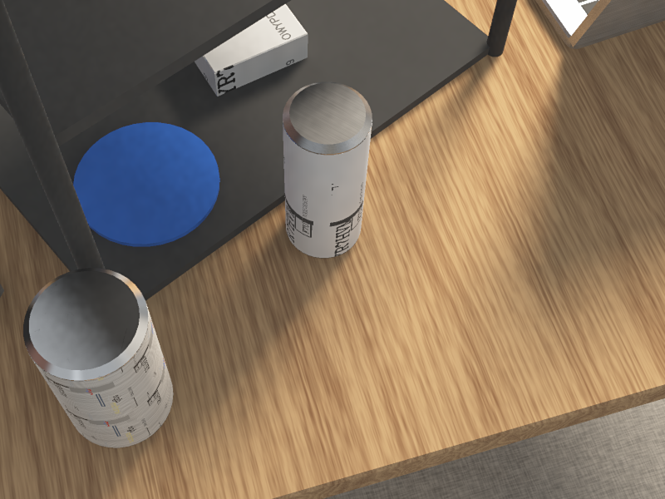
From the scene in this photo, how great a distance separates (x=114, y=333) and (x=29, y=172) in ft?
0.757

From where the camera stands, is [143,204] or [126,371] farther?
[143,204]

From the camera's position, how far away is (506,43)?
0.771m

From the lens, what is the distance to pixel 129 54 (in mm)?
492

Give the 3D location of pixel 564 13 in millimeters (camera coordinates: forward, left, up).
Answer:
(772, -186, 189)

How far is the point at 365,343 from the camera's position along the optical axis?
641 mm

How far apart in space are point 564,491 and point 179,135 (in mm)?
1015

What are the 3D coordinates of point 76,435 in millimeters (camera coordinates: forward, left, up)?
(605, 161, -117)

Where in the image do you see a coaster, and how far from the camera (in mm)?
[147, 184], 682 mm

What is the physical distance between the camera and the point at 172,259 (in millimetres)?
658

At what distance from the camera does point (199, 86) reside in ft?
2.396

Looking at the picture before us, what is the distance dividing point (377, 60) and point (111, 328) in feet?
1.116

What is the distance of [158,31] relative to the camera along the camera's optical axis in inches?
19.69

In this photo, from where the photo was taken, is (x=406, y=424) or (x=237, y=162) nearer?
(x=406, y=424)

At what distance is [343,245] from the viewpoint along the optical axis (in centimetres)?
65.9

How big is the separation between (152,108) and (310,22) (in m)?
0.146

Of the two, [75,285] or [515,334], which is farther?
[515,334]

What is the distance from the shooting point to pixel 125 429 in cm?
57.2
